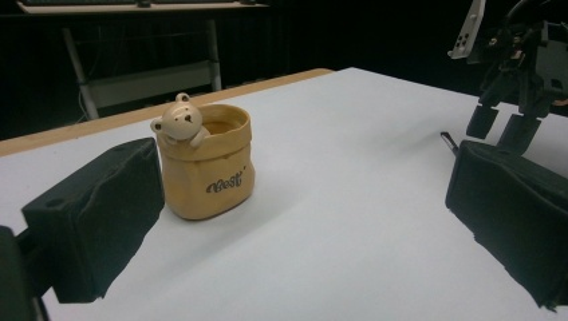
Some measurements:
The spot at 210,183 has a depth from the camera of 235 mm.
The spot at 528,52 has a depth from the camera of 281 mm.
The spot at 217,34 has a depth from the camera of 2282 mm.
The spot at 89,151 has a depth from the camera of 347 mm.
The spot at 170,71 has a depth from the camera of 1771 mm.
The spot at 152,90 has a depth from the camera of 1748 mm.
